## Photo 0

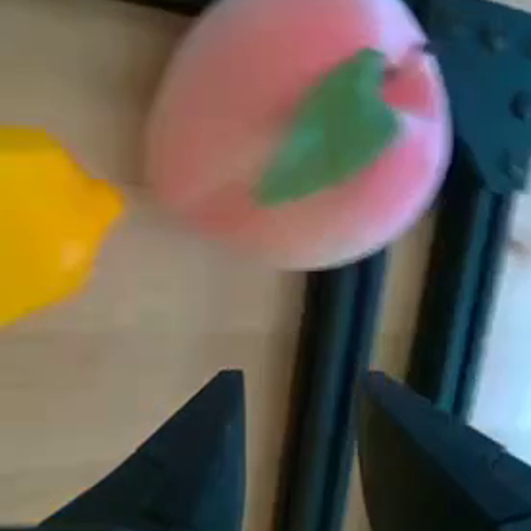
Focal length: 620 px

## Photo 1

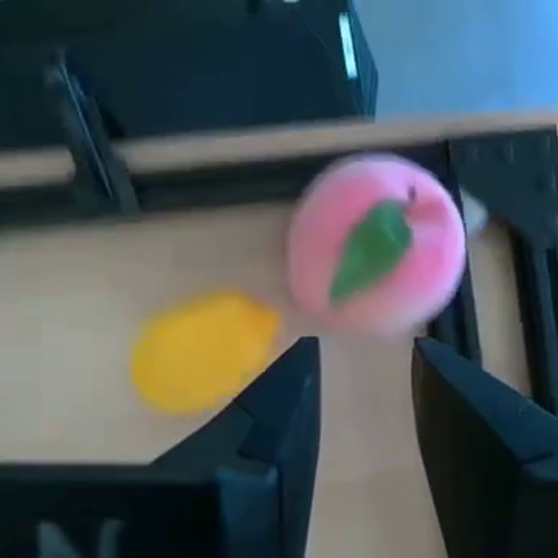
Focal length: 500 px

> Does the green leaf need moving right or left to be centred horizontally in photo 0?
left
